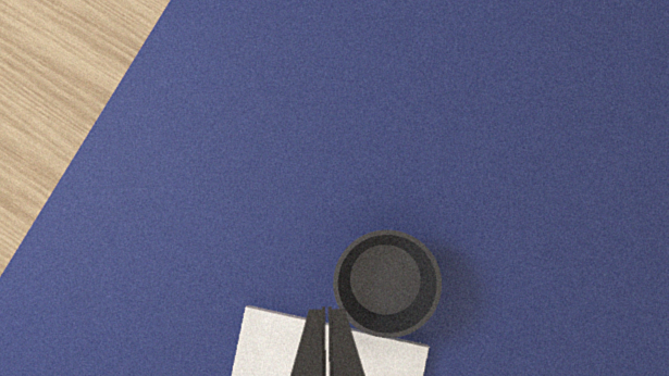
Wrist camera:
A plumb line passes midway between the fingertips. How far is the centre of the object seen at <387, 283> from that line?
about 37 millimeters

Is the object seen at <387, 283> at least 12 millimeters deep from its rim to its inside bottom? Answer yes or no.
yes

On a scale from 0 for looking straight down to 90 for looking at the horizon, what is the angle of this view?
about 3°

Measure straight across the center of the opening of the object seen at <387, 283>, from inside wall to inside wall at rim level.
about 73 millimeters

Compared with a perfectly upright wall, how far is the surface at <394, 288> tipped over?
about 90°

